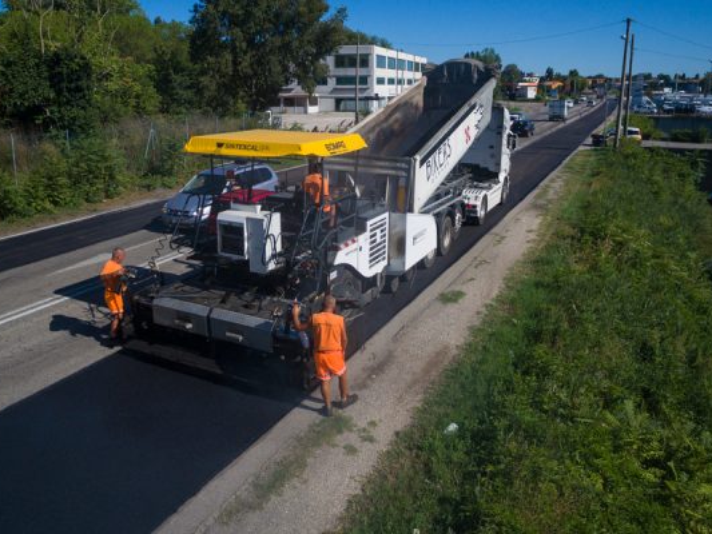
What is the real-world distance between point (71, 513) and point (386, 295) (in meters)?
6.87

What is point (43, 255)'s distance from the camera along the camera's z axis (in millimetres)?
14696

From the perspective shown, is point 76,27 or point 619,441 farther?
point 76,27

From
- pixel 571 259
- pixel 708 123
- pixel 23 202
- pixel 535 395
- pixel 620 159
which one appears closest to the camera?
pixel 535 395

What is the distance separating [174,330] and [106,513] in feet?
11.1

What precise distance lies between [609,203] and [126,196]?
16.3 m

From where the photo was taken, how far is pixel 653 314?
447 inches

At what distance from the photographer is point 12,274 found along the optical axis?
1322 centimetres

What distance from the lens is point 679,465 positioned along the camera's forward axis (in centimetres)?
700

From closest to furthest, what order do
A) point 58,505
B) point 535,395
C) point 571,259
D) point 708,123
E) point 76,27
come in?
point 58,505 < point 535,395 < point 571,259 < point 76,27 < point 708,123

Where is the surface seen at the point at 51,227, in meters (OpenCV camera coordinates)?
(-8.62, -1.12, 17.75)

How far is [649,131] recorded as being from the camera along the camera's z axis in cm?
5340

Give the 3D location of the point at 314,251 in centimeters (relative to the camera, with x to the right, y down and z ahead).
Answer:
(-56, -21, 853)

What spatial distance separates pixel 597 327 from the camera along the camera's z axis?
10019 millimetres

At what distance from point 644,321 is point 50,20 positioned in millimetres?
37030

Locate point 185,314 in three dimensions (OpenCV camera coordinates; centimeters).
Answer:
(-229, 64, 840)

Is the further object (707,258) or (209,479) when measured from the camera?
(707,258)

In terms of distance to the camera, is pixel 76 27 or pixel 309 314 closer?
pixel 309 314

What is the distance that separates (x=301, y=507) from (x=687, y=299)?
429 inches

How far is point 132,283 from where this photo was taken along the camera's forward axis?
1050 cm

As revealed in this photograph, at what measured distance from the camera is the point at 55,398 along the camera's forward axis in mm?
8017

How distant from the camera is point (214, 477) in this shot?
6.37 m

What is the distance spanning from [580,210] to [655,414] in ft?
36.9
